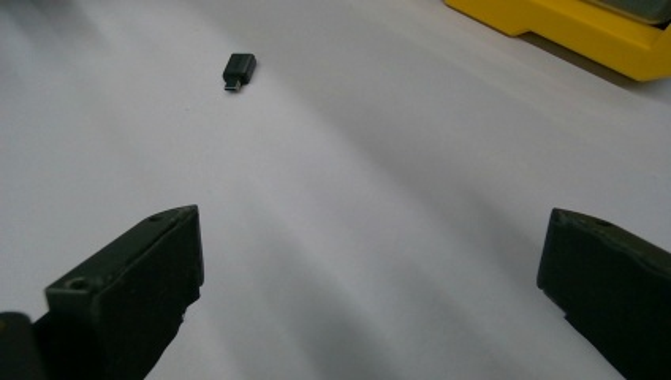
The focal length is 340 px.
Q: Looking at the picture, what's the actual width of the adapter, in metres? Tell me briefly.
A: Probably around 0.016 metres.
